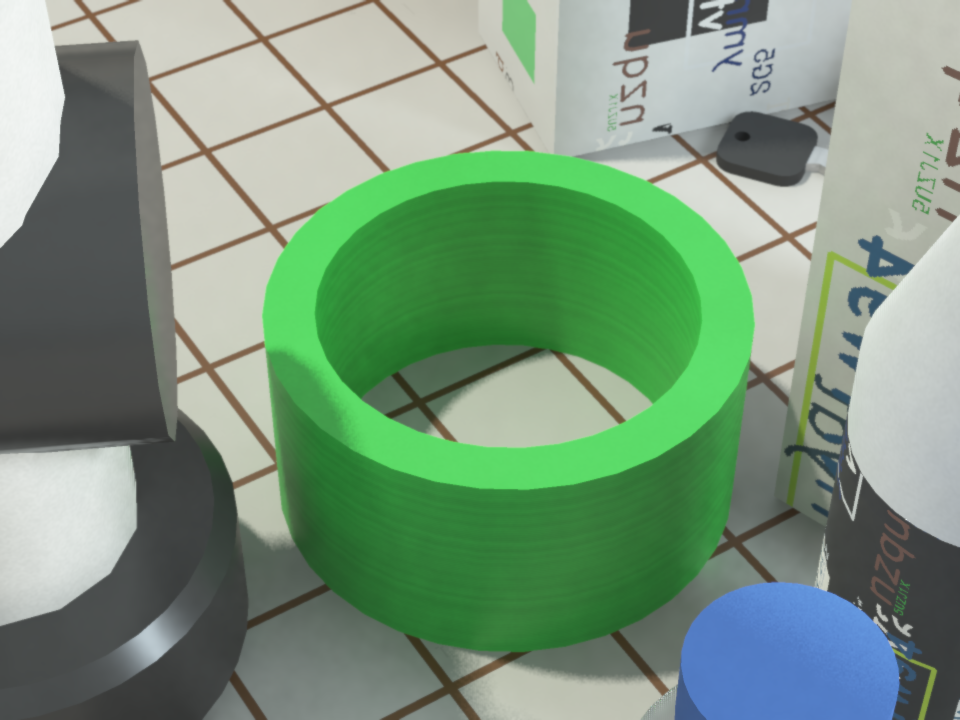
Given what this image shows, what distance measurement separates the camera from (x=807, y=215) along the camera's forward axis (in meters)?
0.491

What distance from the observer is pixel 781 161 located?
19.69 inches

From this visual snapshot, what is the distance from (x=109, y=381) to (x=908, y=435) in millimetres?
120

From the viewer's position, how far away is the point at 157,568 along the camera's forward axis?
368 millimetres

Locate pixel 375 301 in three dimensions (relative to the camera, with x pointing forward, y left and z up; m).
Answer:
(0.433, 0.022, 0.012)

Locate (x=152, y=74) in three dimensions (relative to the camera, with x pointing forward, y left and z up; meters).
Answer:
(0.530, 0.086, 0.075)

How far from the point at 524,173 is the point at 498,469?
0.084 meters

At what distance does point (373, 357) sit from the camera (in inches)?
17.44

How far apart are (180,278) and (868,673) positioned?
9.42 inches

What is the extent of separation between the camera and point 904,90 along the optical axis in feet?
1.119

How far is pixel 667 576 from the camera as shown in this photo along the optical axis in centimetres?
40.0

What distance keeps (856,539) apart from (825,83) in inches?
8.75

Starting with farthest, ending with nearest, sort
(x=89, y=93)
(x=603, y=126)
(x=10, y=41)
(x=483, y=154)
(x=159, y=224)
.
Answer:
(x=603, y=126) → (x=483, y=154) → (x=159, y=224) → (x=89, y=93) → (x=10, y=41)

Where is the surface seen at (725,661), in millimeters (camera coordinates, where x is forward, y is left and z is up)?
(281, -34, -42)

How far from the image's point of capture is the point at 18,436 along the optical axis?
0.318m

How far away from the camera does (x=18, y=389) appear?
0.308 meters

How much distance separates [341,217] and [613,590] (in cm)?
9.5

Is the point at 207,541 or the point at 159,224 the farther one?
the point at 207,541

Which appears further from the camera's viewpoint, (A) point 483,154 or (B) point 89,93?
(A) point 483,154

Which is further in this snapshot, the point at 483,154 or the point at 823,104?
the point at 823,104

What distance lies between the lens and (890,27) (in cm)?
33.6

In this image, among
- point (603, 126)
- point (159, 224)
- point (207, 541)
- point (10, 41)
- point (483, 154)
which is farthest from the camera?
point (603, 126)

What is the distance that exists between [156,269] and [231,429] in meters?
0.117
